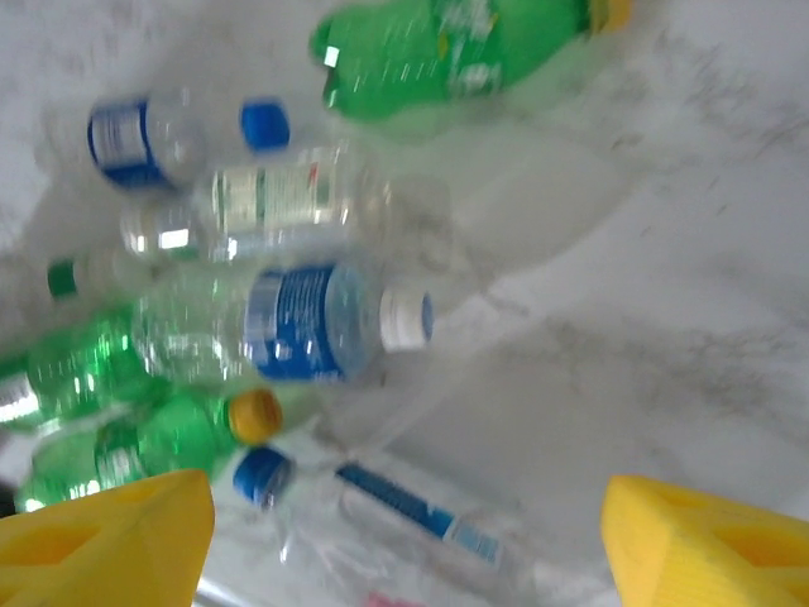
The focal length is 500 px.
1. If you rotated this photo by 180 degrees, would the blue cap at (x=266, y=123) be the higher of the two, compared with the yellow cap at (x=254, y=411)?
no
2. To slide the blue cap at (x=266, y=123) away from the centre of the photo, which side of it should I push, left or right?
right
